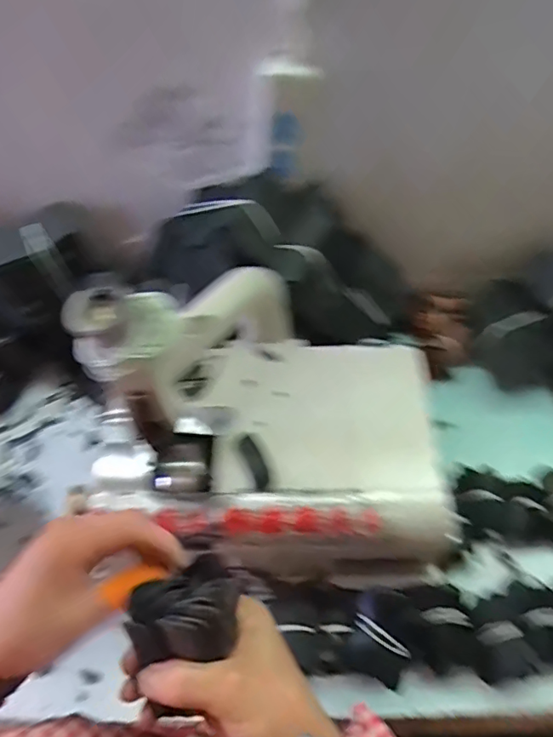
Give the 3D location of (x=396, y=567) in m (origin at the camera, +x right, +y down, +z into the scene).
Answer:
(0.131, 0.216, 0.567)

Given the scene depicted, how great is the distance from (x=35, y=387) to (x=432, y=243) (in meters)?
0.57

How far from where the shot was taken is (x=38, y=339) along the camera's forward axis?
0.67m

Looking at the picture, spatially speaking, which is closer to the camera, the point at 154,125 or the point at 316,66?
the point at 316,66

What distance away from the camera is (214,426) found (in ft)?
1.76

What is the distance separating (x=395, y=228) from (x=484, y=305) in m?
0.16

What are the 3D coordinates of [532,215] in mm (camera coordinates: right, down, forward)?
(339, -203, 693)

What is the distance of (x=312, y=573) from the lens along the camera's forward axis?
568 mm

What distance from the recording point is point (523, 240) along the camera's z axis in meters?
0.71

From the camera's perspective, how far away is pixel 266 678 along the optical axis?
0.29 m

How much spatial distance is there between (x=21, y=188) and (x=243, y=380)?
0.53 metres

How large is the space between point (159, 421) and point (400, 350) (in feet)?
0.91

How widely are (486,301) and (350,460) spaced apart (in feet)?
1.06

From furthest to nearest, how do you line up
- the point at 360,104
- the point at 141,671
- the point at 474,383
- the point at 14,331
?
1. the point at 474,383
2. the point at 14,331
3. the point at 360,104
4. the point at 141,671

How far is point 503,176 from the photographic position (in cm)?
65.6

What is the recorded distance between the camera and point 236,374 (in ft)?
1.85

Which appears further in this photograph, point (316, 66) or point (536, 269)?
point (536, 269)

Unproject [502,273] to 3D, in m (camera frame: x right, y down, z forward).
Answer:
(0.319, -0.134, 0.737)

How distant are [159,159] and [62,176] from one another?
373 millimetres

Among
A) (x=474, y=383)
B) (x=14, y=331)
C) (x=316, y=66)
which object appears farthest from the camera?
(x=474, y=383)

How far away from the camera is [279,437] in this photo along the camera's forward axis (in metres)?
0.53

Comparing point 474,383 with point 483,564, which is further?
point 474,383

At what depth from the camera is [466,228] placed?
0.69 m
